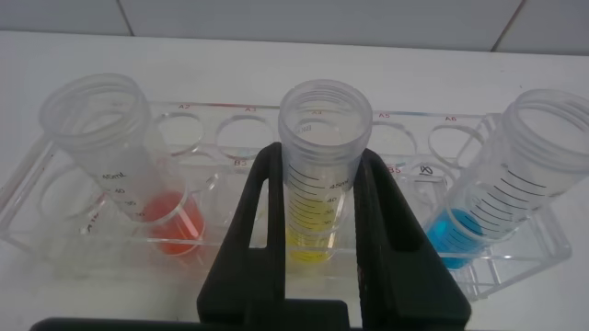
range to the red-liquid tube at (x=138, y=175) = 10.3 cm
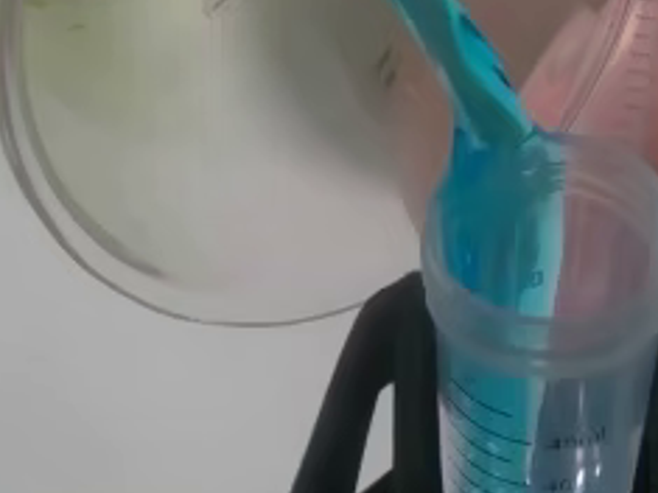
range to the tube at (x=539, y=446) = 11.3 cm
